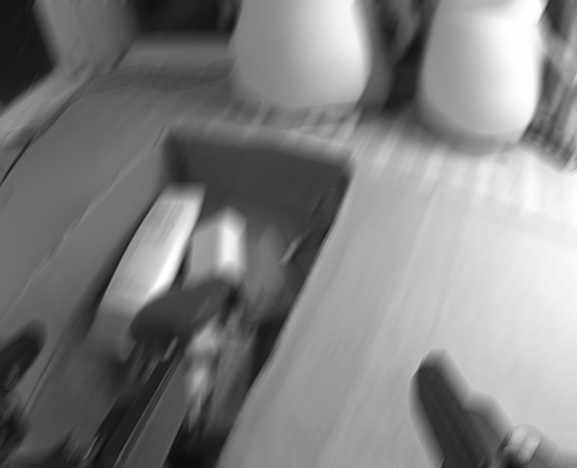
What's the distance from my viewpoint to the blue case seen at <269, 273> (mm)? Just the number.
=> 269
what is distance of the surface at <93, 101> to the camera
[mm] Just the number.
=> 532
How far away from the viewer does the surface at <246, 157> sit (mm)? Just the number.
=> 304
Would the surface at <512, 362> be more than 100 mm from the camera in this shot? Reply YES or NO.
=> YES
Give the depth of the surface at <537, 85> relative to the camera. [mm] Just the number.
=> 311
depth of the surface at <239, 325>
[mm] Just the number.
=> 246
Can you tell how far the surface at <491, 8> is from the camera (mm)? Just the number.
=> 273
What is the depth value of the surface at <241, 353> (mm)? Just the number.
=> 232
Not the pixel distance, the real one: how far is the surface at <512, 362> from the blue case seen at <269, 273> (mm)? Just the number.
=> 175
